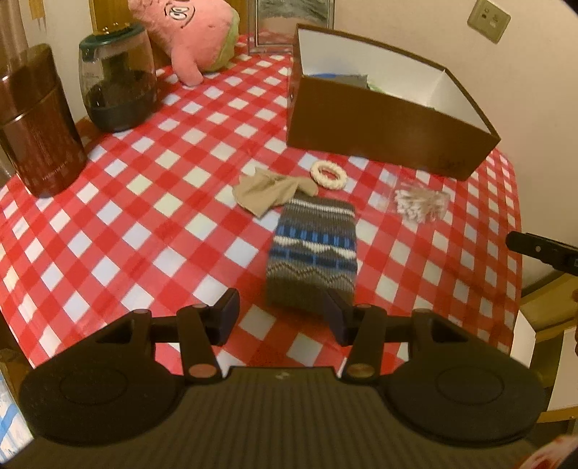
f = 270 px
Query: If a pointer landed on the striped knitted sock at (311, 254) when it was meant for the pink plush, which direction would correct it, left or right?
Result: Left
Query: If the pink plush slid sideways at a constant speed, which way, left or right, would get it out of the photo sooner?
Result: Left
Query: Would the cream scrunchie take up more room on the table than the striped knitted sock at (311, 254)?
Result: No
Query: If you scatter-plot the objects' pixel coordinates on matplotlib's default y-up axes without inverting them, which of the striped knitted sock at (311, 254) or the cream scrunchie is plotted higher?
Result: The striped knitted sock
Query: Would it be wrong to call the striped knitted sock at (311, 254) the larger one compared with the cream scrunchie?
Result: No
